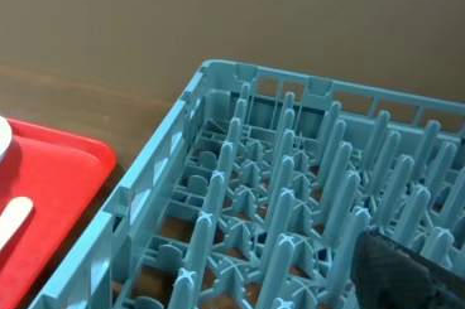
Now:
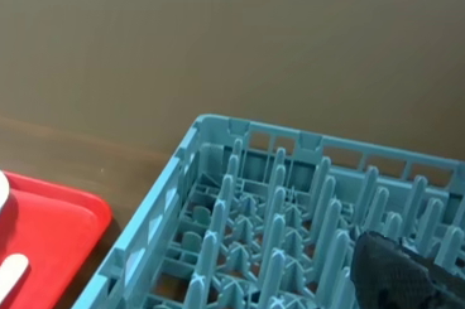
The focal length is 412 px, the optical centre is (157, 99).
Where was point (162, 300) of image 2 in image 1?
[168, 240]
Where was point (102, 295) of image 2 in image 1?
[107, 232]
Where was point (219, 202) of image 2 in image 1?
[226, 144]
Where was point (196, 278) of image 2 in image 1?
[203, 215]
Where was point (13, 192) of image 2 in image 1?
[15, 138]
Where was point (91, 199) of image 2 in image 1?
[95, 145]
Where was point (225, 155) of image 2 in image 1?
[232, 102]
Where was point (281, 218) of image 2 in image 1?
[290, 160]
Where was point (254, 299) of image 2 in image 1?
[261, 240]
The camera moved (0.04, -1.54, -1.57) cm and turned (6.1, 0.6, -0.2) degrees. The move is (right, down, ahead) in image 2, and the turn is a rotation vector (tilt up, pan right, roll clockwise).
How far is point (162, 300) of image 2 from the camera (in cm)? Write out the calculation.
In image 1: (168, 240)
Lens distortion: small
With the camera's turn undone = (168, 240) rotated by (-6.1, -0.6, 0.2) degrees = (163, 291)
Shift in y = 291 - 300 = -9 px, too small to triangulate
Estimated depth ≈ 34.7 cm
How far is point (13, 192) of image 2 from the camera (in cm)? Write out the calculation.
In image 1: (15, 138)
Lens distortion: small
With the camera's turn undone = (15, 138) rotated by (-6.1, -0.6, 0.2) degrees = (8, 183)
Shift in y = 183 - 192 = -9 px, too small to triangulate
Estimated depth ≈ 50.5 cm
